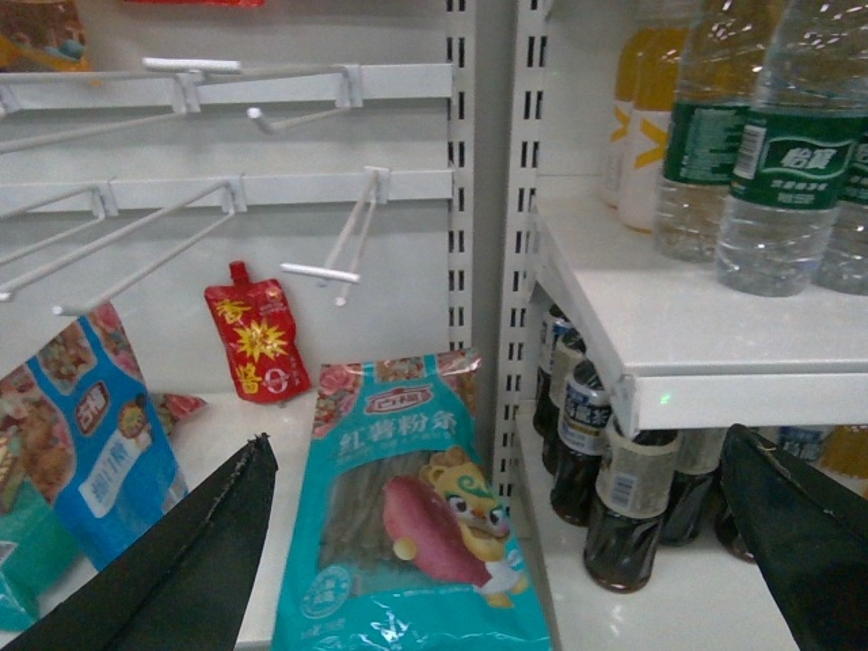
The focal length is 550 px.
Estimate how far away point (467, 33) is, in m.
0.523
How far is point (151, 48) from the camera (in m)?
0.492
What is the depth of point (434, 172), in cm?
55.3
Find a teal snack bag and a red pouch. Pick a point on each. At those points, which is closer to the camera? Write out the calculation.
Teal snack bag: at (407, 529), depth ≈ 44.1 cm
Red pouch: at (254, 341), depth ≈ 64.3 cm
Compare the depths: 44.1 < 64.3
Closer to the camera: teal snack bag
